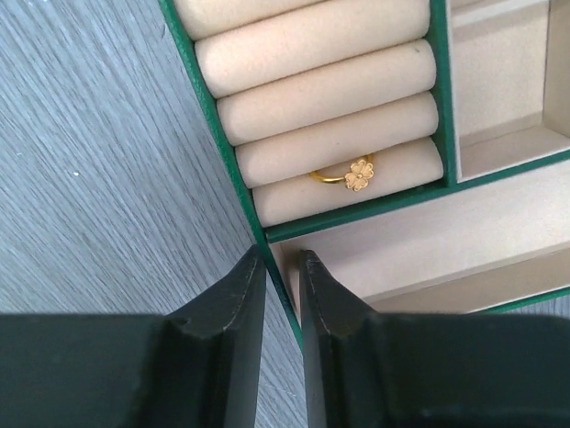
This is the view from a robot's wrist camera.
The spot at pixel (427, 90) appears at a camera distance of 10 centimetres.
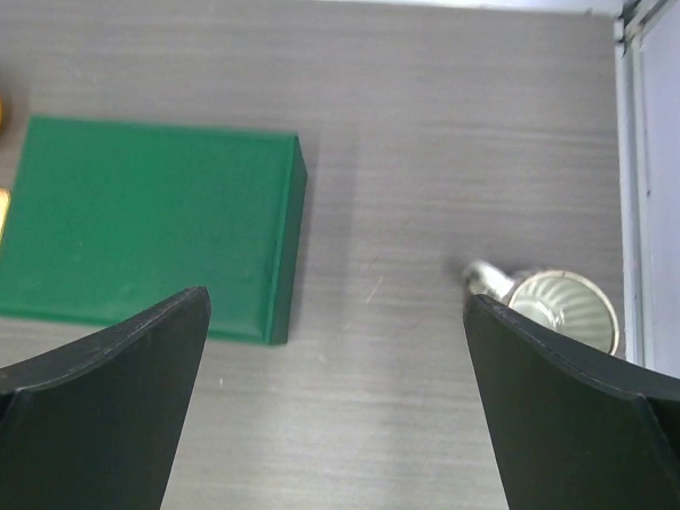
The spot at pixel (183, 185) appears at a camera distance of 36 centimetres.
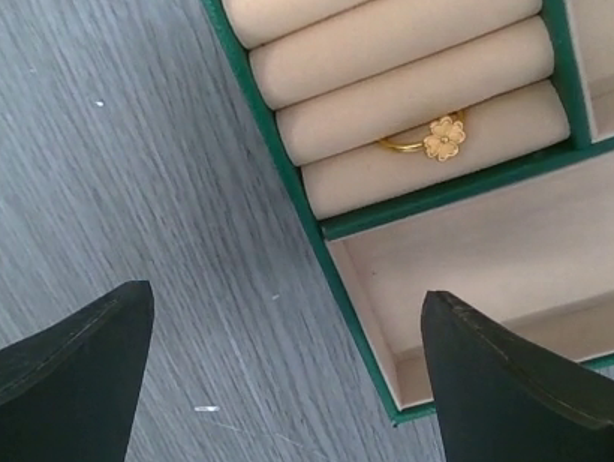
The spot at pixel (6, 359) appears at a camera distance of 9 centimetres.
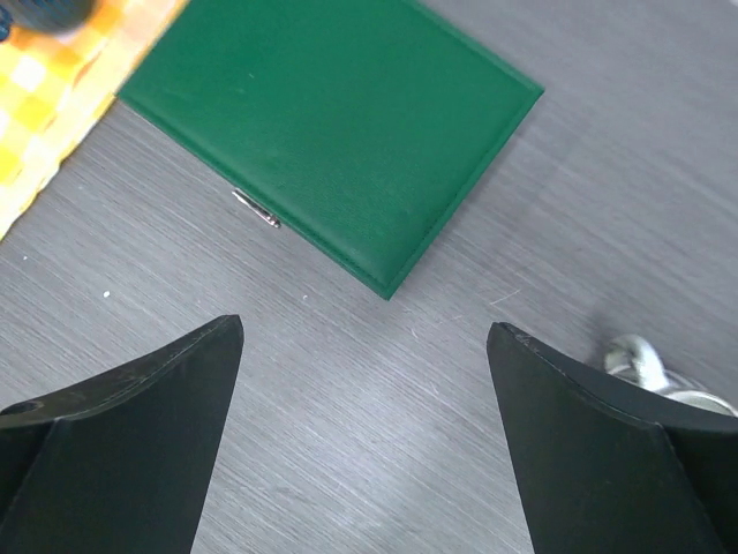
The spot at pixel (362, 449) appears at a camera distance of 38 centimetres.
